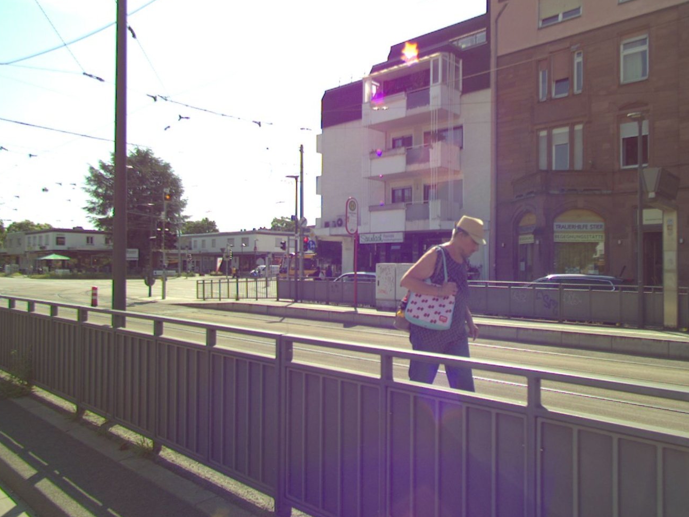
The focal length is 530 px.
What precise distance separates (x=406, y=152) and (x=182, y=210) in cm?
5893

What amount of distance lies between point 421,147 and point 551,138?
7164 millimetres

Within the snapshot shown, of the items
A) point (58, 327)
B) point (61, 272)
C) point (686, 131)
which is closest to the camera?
point (58, 327)

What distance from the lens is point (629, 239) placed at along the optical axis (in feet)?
67.8

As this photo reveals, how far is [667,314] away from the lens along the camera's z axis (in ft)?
36.6

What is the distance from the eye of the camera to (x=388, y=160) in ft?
90.2

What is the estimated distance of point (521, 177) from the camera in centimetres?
2411

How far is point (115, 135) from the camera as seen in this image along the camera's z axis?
15.0 ft

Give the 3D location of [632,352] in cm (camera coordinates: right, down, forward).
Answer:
(544, 172, 970)

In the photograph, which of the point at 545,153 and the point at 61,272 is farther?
the point at 61,272

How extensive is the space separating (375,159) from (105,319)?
52.7 feet

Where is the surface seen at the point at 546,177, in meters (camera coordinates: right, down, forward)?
(8.38, -3.27, 21.51)

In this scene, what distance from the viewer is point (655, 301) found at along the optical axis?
1145 cm

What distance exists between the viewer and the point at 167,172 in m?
80.2

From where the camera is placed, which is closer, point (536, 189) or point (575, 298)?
point (575, 298)

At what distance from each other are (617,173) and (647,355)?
13893 mm

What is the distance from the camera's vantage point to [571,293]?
1278cm

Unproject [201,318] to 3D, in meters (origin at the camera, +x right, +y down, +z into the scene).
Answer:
(-4.49, 1.84, 17.18)

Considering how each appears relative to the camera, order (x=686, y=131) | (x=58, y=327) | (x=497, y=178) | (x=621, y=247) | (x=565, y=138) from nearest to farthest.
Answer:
1. (x=58, y=327)
2. (x=686, y=131)
3. (x=621, y=247)
4. (x=565, y=138)
5. (x=497, y=178)

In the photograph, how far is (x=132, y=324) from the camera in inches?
596

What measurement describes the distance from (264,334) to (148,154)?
7374 centimetres

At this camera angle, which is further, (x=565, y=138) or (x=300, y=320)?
(x=565, y=138)

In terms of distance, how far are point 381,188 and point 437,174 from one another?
4.03 m
